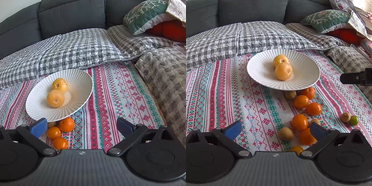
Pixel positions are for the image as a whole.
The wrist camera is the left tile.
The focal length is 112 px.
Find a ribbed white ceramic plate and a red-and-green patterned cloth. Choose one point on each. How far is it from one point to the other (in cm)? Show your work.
Ribbed white ceramic plate: pixel (34, 109), depth ≈ 30.2 cm
Red-and-green patterned cloth: pixel (120, 96), depth ≈ 29.2 cm
Offset across the image ≈ 24.4 cm
Depth offset = 30.2 − 29.2 = 1.0 cm
Total distance = √(offset across the image² + depth offset²) = √(24.4² + 1.0²) = 24.4 cm
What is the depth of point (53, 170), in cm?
4.2
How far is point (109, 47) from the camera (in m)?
0.439
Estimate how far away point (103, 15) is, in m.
0.709
